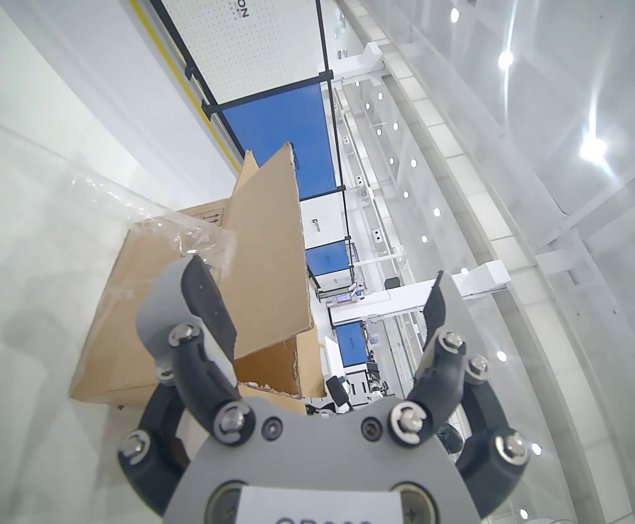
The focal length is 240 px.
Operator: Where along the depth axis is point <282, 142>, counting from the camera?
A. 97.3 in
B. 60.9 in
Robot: A
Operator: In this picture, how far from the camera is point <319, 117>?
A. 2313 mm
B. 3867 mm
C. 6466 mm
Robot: A
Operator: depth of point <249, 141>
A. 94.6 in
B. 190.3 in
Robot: A
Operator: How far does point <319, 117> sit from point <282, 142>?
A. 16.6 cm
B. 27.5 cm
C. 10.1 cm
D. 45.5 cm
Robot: D
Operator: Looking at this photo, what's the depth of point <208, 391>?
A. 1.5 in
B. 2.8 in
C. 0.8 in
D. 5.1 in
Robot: B
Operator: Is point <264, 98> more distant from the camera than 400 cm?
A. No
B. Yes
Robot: A
